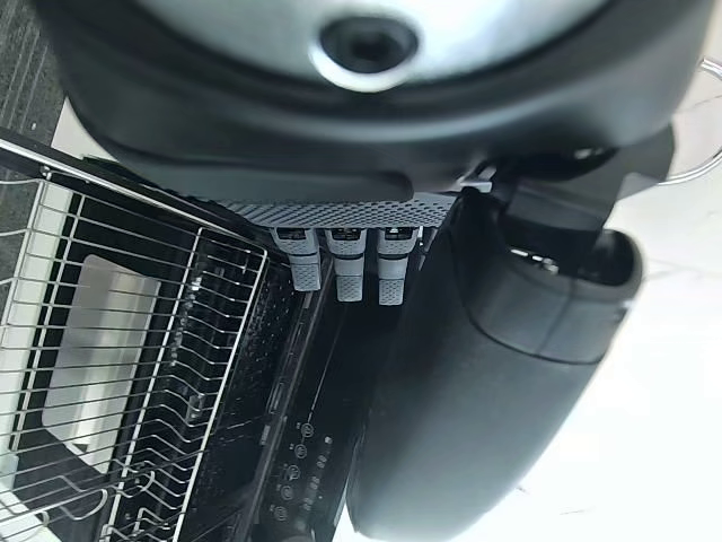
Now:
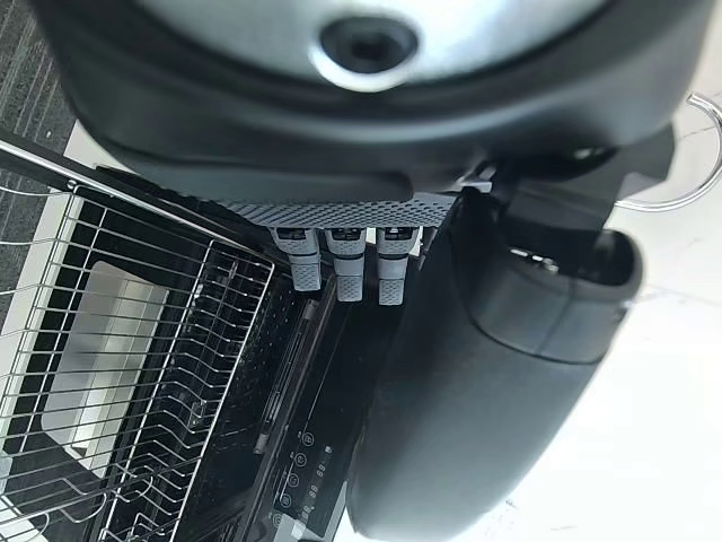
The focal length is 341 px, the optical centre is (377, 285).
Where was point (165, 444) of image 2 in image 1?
[165, 438]
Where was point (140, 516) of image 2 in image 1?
[144, 511]
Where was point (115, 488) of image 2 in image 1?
[116, 483]
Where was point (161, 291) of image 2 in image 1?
[153, 283]
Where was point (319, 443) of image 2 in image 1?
[319, 433]
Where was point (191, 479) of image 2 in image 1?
[192, 473]
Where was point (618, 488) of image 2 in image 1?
[630, 471]
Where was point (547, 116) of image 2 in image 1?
on the gripper
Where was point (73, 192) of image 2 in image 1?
[45, 179]
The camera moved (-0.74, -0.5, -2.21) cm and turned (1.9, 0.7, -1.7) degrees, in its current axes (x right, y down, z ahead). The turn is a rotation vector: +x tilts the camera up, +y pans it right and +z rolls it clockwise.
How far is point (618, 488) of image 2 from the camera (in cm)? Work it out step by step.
In image 1: (630, 471)
Lens distortion: small
Without the rotation = (630, 471) rotated by (-1.9, -0.7, 1.7) degrees = (623, 492)
Parallax in x = 623 − 618 = 5 px, too small to triangulate
Depth by eye ≈ 72.0 cm
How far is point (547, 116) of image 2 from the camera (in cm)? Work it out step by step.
In image 1: it moves with the camera, so can't triangulate
Depth by eye ≈ 4.7 cm
